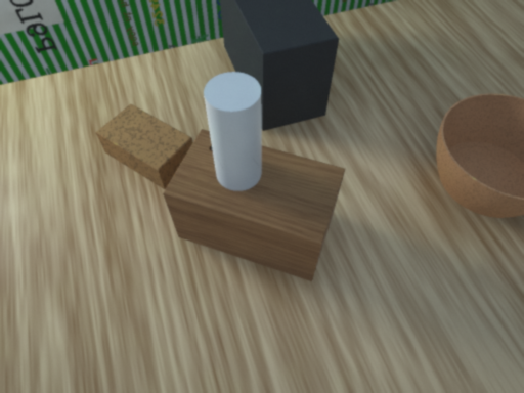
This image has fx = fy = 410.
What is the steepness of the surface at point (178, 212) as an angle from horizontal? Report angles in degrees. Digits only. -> 90
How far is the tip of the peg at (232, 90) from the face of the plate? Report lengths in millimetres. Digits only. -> 67
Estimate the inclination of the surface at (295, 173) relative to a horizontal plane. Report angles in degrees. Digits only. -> 0
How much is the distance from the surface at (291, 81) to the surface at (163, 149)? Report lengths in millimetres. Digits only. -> 111
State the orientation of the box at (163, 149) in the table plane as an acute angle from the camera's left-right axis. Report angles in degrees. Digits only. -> 35
